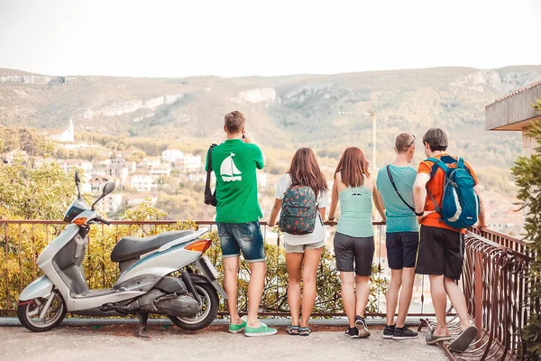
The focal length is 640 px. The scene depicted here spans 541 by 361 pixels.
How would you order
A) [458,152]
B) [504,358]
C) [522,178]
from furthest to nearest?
[458,152] → [504,358] → [522,178]

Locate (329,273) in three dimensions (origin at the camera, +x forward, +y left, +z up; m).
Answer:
(6.11, -0.57, -0.90)

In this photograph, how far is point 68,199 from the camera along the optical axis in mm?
19125

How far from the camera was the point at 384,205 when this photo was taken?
17.3 ft

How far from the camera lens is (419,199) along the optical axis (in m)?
4.73

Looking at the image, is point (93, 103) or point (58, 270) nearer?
point (58, 270)

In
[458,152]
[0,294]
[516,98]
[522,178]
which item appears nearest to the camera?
[522,178]

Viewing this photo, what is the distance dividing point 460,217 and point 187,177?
57.0m

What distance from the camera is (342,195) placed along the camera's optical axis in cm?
529

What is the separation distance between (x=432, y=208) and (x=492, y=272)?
658 millimetres

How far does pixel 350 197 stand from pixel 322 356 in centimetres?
130

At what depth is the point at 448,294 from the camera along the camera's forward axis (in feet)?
16.2

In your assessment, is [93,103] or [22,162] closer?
[22,162]

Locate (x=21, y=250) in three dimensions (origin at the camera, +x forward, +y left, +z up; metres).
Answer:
(6.18, 2.42, -0.68)

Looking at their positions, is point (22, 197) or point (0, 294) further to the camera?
point (22, 197)

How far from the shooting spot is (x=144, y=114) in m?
70.4

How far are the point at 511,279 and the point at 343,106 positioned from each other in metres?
70.6

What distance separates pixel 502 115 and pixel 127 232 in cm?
699

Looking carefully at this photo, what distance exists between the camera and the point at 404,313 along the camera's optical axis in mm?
5297

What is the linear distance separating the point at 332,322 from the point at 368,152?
56.7 meters

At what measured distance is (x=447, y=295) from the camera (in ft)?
16.6

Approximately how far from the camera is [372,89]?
252 ft

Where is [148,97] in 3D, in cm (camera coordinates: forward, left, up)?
(7231, 1391, 949)
